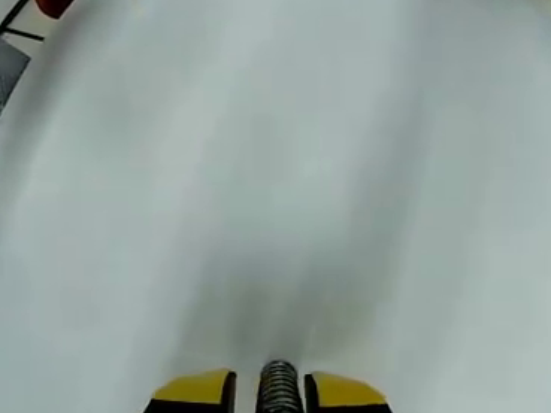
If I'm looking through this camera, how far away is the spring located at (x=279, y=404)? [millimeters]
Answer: 83 millimeters
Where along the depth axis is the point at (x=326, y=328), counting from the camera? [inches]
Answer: 5.3 inches
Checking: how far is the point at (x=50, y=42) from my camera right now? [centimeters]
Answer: 17.5 centimeters
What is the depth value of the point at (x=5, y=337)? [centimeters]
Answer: 12.7 centimeters
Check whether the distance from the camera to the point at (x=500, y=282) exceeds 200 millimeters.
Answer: no
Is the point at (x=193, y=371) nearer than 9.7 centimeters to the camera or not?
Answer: no
